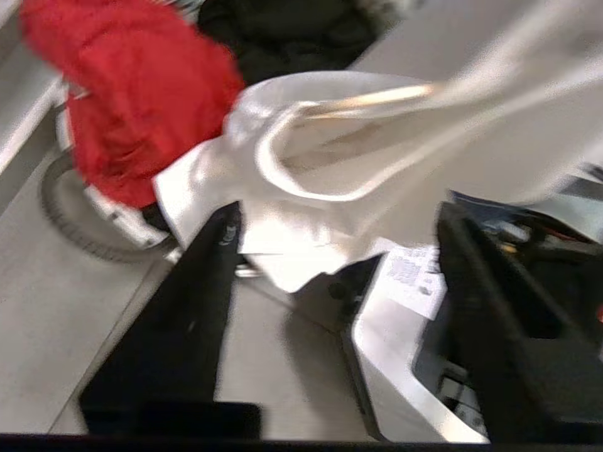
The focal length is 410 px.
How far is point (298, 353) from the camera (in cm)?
71.4
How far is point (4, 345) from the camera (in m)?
0.610
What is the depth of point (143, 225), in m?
0.412
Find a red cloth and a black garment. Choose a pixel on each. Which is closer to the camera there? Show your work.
Red cloth: at (156, 74), depth ≈ 37.2 cm
Black garment: at (287, 36), depth ≈ 44.3 cm
Depths: 37.2 < 44.3
Closer to the camera: red cloth
